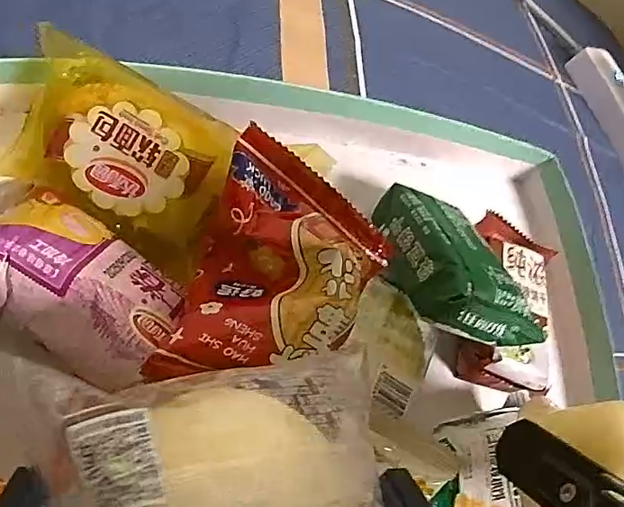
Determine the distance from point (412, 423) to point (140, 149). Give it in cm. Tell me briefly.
The estimated distance from point (140, 149) to point (412, 423) is 15.0 cm.
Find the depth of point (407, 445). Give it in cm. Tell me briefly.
In this image, the depth of point (407, 445) is roughly 18.6 cm.
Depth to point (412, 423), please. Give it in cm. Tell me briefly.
In this image, the depth of point (412, 423) is roughly 22.0 cm.
